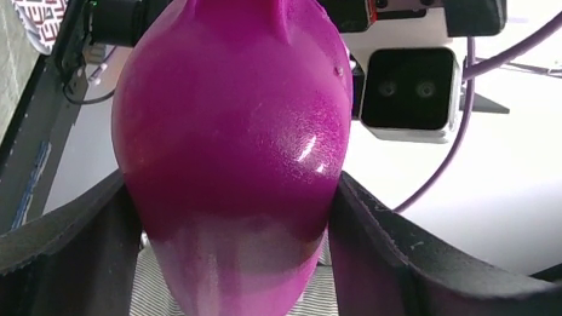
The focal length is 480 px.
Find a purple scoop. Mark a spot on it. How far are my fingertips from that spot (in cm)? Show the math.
Where the fingertips would meet: pixel (238, 178), depth: about 14.9 cm
Purple scoop: pixel (230, 125), depth: about 9.6 cm
Ahead = object depth - fingertip depth = 9.6 - 14.9 = -5.3 cm
Right of the fingertips: about 0.1 cm
Down from the fingertips: about -1.7 cm
Total distance = sqrt(ahead^2 + right^2 + down^2) = sqrt((-5.3)^2 + 0.1^2 + (-1.7)^2) = 5.6 cm
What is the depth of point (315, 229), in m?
0.119
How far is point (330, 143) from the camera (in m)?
0.104
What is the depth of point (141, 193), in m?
0.111
